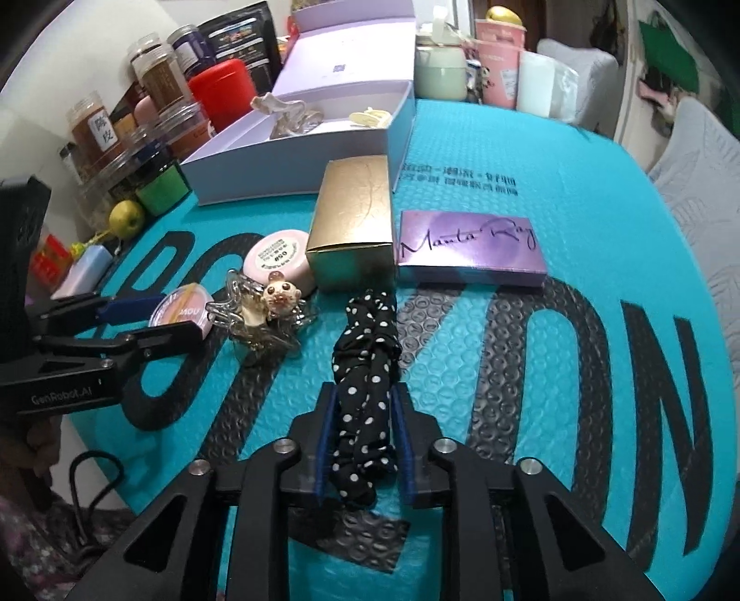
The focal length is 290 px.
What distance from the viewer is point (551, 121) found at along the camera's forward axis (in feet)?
0.962

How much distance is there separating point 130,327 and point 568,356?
31.0 cm

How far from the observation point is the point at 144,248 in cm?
25.0

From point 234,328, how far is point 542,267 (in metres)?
0.172

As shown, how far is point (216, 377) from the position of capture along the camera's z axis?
0.479 feet

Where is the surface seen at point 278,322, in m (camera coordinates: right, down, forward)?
(-0.043, 0.004, 0.139)

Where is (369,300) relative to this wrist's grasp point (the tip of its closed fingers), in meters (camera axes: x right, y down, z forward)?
(0.001, -0.044, 0.012)

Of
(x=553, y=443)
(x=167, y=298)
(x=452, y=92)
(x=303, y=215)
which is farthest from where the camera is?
(x=452, y=92)

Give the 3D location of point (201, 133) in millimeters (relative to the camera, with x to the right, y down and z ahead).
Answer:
(-221, -247, 282)

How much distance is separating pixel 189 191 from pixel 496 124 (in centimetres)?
42.3

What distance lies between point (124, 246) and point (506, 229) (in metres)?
0.430

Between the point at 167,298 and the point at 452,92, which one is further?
the point at 452,92

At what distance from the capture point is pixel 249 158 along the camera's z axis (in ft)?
0.698

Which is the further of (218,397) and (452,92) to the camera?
(452,92)

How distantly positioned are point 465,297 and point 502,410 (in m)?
0.066

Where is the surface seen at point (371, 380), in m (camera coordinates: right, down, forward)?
(0.003, 0.025, 0.106)

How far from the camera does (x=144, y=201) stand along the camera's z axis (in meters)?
0.264

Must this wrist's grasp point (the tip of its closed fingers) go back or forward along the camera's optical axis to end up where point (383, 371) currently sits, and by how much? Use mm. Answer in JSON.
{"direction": "back", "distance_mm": 19}

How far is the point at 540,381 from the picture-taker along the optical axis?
120 millimetres

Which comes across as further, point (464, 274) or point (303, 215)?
point (303, 215)

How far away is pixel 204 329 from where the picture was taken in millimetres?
155

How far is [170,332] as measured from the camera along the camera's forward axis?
0.130m

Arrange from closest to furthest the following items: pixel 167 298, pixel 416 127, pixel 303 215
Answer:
pixel 167 298 → pixel 303 215 → pixel 416 127

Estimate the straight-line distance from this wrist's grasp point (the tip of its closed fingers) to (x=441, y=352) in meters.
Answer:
0.042

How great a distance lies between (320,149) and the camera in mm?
197

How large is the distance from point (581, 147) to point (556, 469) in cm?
39.3

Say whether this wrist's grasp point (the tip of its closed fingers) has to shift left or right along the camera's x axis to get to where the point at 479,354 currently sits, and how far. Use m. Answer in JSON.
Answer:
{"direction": "right", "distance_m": 0.056}
